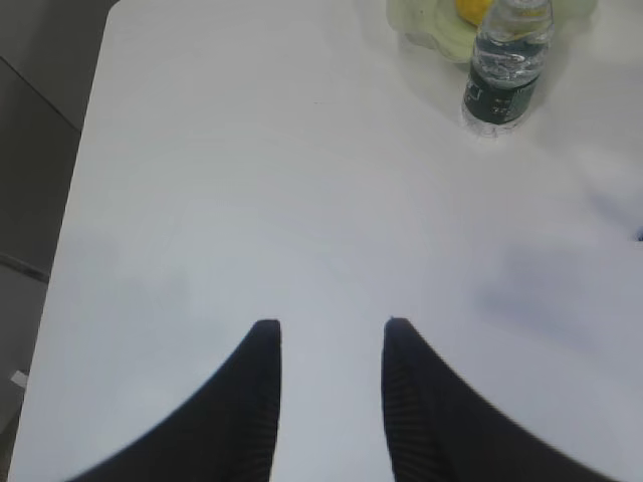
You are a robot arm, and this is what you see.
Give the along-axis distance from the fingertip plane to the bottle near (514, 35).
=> About 31.3 cm along the axis.
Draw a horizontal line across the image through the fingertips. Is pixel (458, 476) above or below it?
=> In the image, pixel (458, 476) is below the fingertips.
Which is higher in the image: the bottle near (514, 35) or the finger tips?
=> The bottle near (514, 35) is higher in the image.
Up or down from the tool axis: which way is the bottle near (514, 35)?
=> Go up.
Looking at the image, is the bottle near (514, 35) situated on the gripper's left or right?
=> Right.
